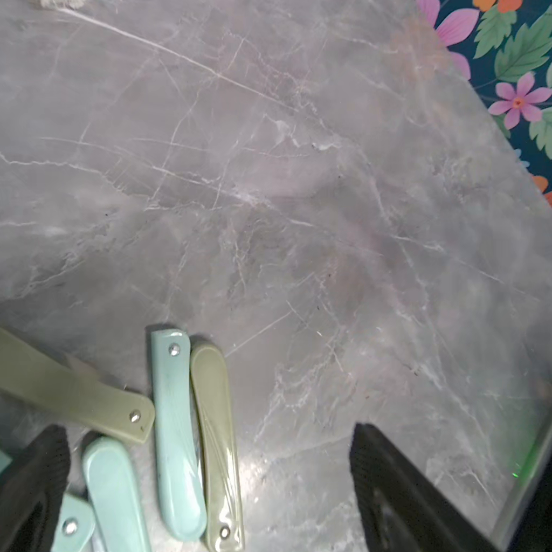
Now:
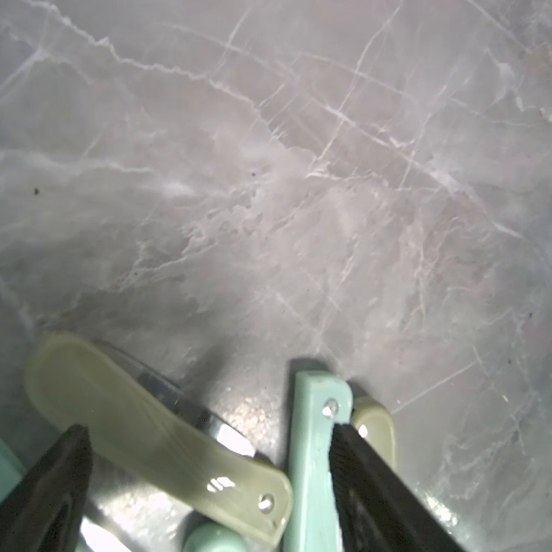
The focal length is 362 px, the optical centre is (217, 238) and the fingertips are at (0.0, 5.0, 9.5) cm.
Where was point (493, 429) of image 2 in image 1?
[313, 355]
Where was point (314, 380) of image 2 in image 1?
[161, 333]
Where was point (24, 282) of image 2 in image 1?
out of view
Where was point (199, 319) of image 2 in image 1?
[78, 308]
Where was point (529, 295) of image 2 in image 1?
[326, 262]
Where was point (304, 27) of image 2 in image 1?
[131, 123]
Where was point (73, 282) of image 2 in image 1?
out of view
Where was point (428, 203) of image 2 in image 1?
[236, 214]
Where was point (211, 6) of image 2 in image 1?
[66, 122]
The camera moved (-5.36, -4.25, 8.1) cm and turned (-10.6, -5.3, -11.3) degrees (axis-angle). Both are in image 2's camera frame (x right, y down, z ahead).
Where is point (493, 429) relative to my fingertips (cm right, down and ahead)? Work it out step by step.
In image 1: (313, 355)
Lens distortion: small
Corrected for the turn = (313, 355) rotated by (10.6, 5.3, 11.3) degrees = (326, 306)
Disparity in x = 326 - 493 = -167 px
Pixels from centre = 326 - 217 = 109 px
Depth = (focal length * move right - pixels from centre * move ahead) / disparity = (362 * (-5.36) - 109 * 8.1) / (-167) = (-1940.32 - 882.9) / (-167) = -2823.22 / (-167) = 16.9 cm
Right of the camera ~ 13.0 cm
Down from the camera ~ 8.4 cm
From the fingertips = (right, down, depth) - fingertips = (13.0, 8.4, 16.9) - (0.0, 5.0, 9.5) = (13.0, 3.4, 7.4) cm
If I closed now, would that point be between the fingertips? no
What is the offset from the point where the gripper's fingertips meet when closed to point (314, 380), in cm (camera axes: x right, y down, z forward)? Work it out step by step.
In image 1: (161, 333)
Lens distortion: small
Corrected for the turn = (161, 333) rotated by (10.6, 5.3, 11.3) degrees = (186, 255)
Disparity in x = 186 - 314 = -128 px
Pixels from centre = 186 - 217 = -31 px
Depth = (focal length * move right - pixels from centre * move ahead) / disparity = (362 * (-5.36) - (-31) * 8.1) / (-128) = (-1940.32 - (-251.1)) / (-128) = -1689.22 / (-128) = 13.2 cm
Right of the camera ~ 3.5 cm
Down from the camera ~ 4.9 cm
From the fingertips = (right, down, depth) - fingertips = (3.5, 4.9, 13.2) - (0.0, 5.0, 9.5) = (3.5, -0.1, 3.7) cm
If I closed now, would that point be between the fingertips? no
